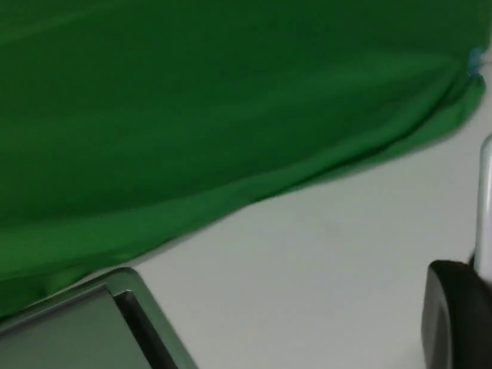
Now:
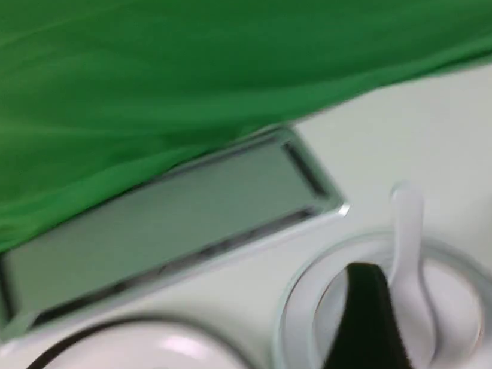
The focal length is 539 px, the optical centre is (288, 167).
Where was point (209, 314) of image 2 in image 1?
out of view
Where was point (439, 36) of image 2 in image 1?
[315, 132]
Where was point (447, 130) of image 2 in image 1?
[342, 248]
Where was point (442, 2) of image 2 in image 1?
[311, 90]
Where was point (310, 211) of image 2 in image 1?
out of view
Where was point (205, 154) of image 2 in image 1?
out of view
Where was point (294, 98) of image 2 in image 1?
[130, 228]
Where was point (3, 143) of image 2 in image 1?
out of view
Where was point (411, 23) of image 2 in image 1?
[276, 117]
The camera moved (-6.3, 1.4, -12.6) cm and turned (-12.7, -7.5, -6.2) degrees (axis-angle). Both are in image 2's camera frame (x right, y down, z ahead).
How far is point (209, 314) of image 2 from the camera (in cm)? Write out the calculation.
Same point in image 1: out of view, so can't triangulate
Estimated depth ≈ 40.7 cm
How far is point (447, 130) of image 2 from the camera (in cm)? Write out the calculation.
Same point in image 1: (342, 248)
Lens distortion: small
With the camera's turn undone = (342, 248) rotated by (12.7, 7.5, 6.2) degrees = (411, 138)
Disparity in x = 411 − 447 = -36 px
Pixels from centre = 411 − 288 = 123 px
Depth = (focal length × move right − pixels from centre × move ahead) / disparity = (539 × (-6.3) − 123 × (-12.6)) / (-36) = (-3395.7 − (-1549.8)) / (-36) = -1845.9 / (-36) = 51.3 cm
